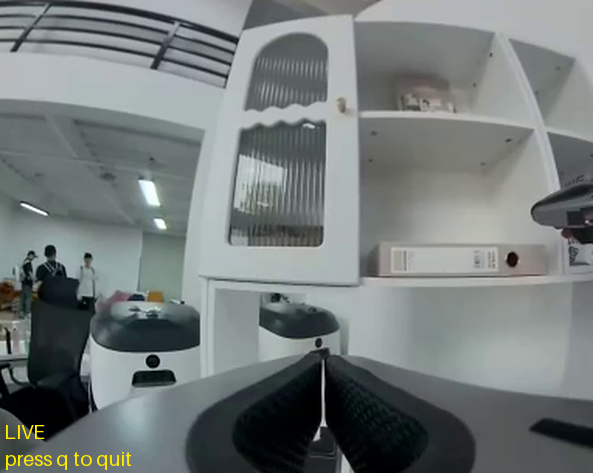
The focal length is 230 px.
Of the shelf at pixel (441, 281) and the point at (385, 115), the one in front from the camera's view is the shelf at pixel (441, 281).
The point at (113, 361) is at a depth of twenty-seven inches.
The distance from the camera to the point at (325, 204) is fifteen inches.
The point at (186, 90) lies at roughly sixty-seven inches from the camera.
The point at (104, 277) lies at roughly one hundred seventy-three inches from the camera.
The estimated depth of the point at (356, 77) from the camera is sixteen inches.
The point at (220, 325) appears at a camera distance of seventeen inches.
